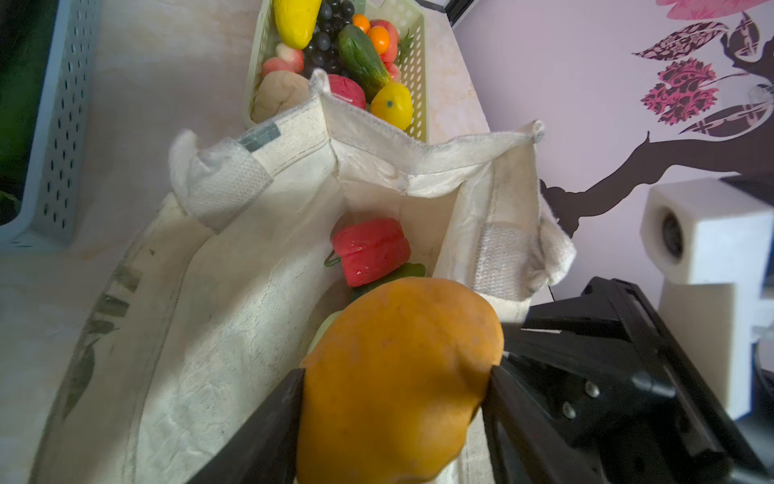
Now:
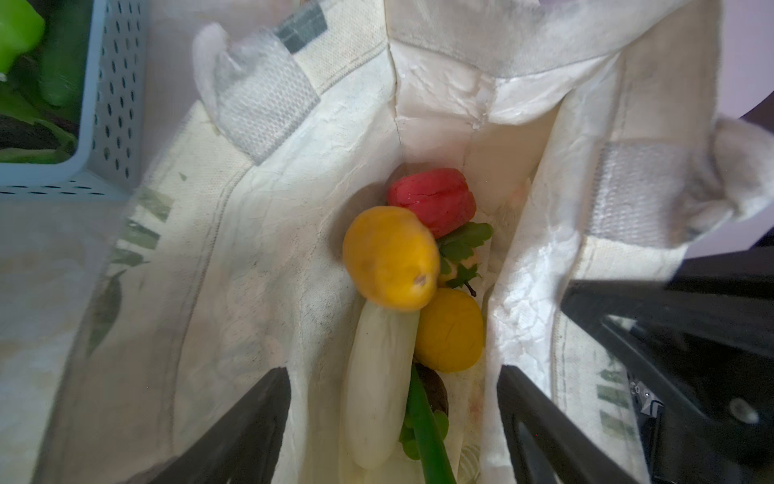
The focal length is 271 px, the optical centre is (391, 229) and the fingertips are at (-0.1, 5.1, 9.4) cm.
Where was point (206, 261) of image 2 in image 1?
[169, 321]
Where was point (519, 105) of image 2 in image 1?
[429, 187]
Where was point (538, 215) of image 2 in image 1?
[443, 273]
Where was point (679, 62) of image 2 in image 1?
[520, 177]
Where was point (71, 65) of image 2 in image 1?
[15, 125]
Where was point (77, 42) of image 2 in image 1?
[23, 104]
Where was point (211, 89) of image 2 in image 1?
[183, 185]
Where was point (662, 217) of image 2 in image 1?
[516, 278]
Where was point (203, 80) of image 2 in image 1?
[178, 178]
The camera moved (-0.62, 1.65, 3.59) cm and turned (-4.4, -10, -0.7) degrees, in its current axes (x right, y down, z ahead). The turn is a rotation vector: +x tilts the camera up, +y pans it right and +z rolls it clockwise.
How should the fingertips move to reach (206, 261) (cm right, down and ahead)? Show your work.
In image 1: (169, 321)
Lens distortion: small
Corrected for the turn = (169, 321) rotated by (4.4, 10, 0.7) degrees = (241, 287)
Shift in x = 241 - 206 = 35 px
Pixels from centre = 241 - 391 = -150 px
Depth = (focal length · move right - pixels from centre · move ahead) / shift = (271 · (-0.62) - (-150) · 3.59) / 35 = (-168.02 - (-538.5)) / 35 = 370.48 / 35 = 10.6 cm
Right of the camera = (x - centre x) · depth / focal length = (206 - 391) · 10.6 / 271 = -7.2 cm
Down from the camera = (y - centre y) · depth / focal length = (261 - 229) · 10.6 / 271 = 1.3 cm
From the fingertips = (right, down, depth) - fingertips = (-7.2, 1.3, 10.6) - (-0.1, 5.1, 9.4) = (-7.1, -3.8, 1.2) cm
Would closing now pinch that exact spot? no
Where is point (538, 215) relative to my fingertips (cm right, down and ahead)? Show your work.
In image 1: (443, 273)
Lens distortion: small
Corrected for the turn = (443, 273) rotated by (4.4, 10, 0.7) degrees = (493, 254)
Shift in x = 493 - 538 = -45 px
Pixels from centre = 493 - 391 = 102 px
Depth = (focal length · move right - pixels from centre · move ahead) / shift = (271 · (-0.62) - 102 · 3.59) / (-45) = (-168.02 - 366.18) / (-45) = -534.2 / (-45) = 11.9 cm
Right of the camera = (x - centre x) · depth / focal length = (538 - 391) · 11.9 / 271 = 6.5 cm
Down from the camera = (y - centre y) · depth / focal length = (215 - 229) · 11.9 / 271 = -0.6 cm
From the fingertips = (right, down, depth) - fingertips = (6.5, -0.6, 11.9) - (-0.1, 5.1, 9.4) = (6.6, -5.7, 2.5) cm
Would closing now pinch that exact spot? no
